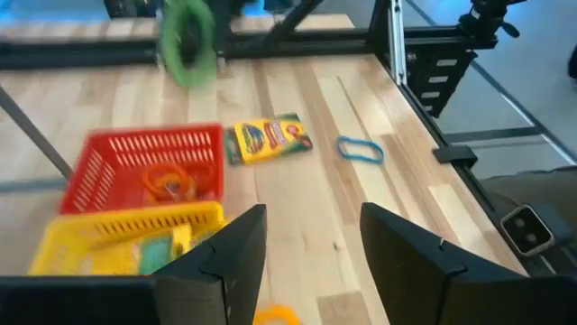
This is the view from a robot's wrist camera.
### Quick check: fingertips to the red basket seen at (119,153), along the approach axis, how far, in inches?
9.6

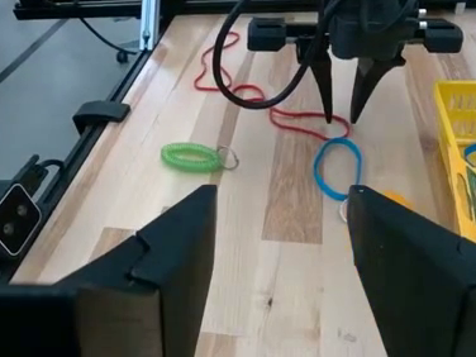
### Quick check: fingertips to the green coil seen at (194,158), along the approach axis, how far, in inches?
10.3

